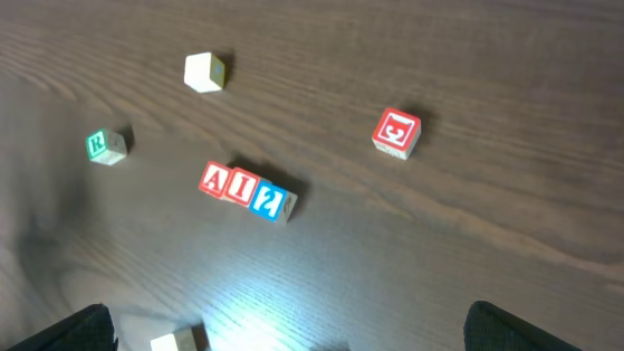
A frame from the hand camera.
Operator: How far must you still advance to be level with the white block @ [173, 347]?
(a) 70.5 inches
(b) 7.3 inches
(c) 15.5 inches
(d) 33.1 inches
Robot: (b)
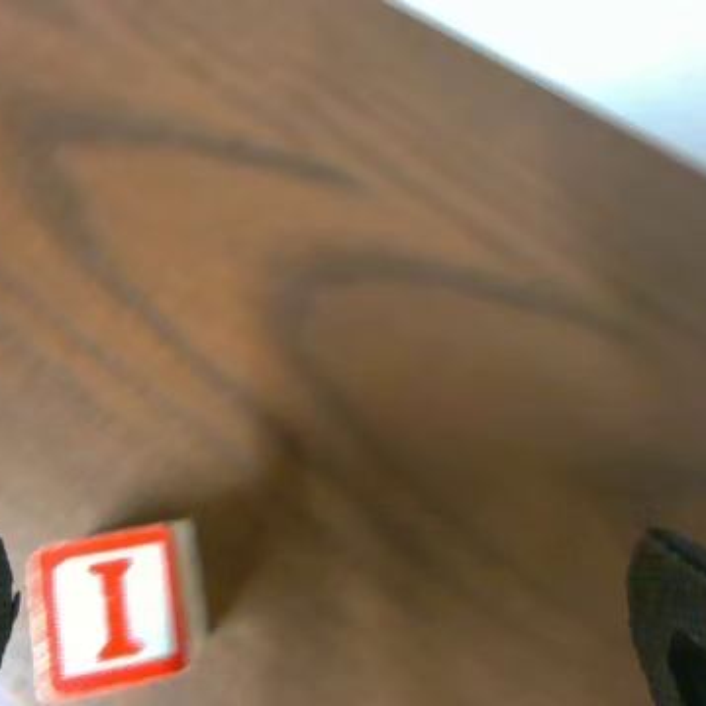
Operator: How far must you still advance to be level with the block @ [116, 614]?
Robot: 0.9 inches
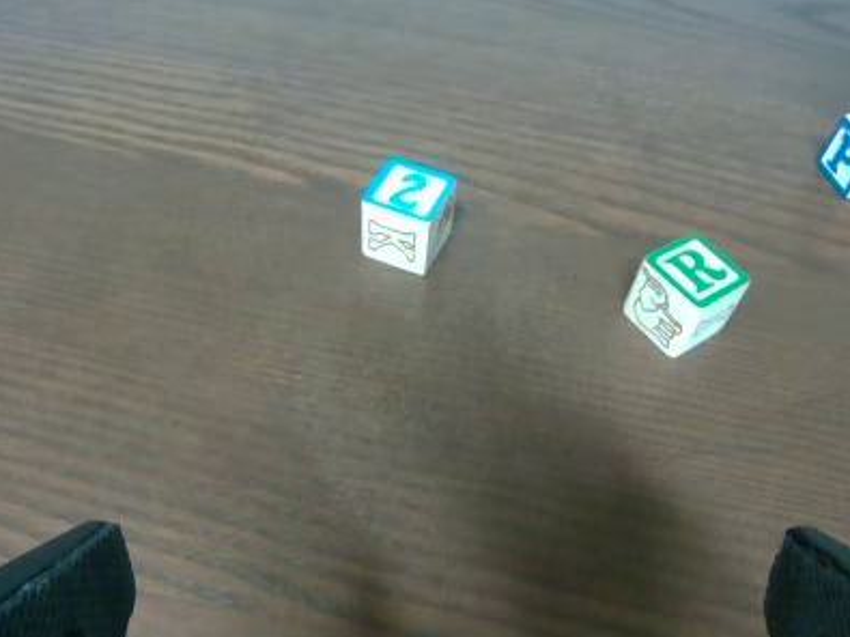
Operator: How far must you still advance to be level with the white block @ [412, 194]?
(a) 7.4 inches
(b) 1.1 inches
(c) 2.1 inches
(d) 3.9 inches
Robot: (a)
